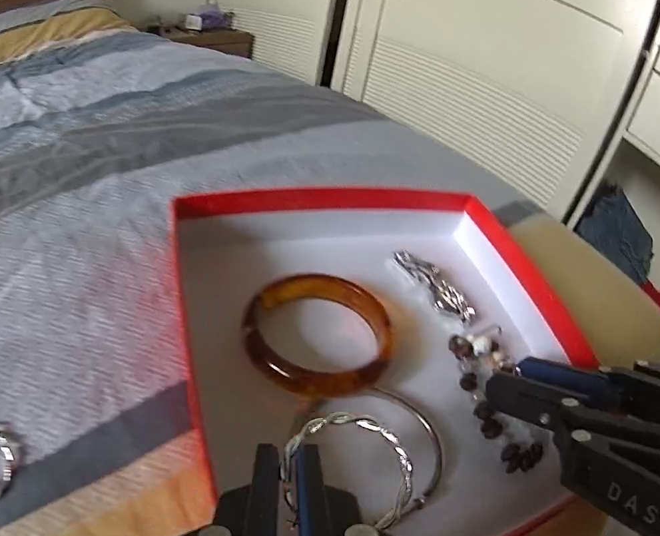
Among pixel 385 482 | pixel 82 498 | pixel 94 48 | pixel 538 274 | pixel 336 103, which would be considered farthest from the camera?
pixel 94 48

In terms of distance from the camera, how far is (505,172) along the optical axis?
3.386ft

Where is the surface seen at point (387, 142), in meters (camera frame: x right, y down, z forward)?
(0.062, -0.136, 0.421)

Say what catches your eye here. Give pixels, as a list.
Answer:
- twisted silver bangle (387, 454)
- amber bangle (318, 334)
- red box (188, 327)

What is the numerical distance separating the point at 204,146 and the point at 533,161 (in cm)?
91.2

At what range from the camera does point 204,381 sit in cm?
16.8

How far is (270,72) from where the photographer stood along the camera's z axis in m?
0.602

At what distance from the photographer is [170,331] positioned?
0.615 ft

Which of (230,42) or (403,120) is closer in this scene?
(403,120)

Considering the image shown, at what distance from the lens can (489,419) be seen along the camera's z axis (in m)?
0.186

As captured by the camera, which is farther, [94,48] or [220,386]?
[94,48]

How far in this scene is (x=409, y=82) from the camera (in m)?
1.147

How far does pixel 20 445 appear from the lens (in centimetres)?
12.3

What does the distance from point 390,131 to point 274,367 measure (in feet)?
1.185

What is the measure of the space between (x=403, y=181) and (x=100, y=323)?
0.885ft

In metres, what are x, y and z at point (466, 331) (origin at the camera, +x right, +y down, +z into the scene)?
(0.082, 0.035, 0.232)

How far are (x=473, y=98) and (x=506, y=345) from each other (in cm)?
98.9

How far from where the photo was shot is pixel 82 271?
200mm
